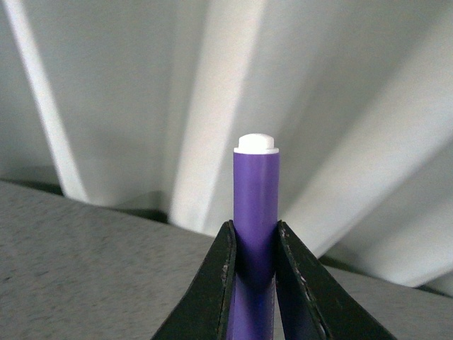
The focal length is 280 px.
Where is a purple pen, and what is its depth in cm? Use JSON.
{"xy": [257, 159], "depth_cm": 8.8}
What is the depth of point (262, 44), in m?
0.178
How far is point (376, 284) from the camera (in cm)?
37.6
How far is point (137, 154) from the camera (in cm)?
33.5
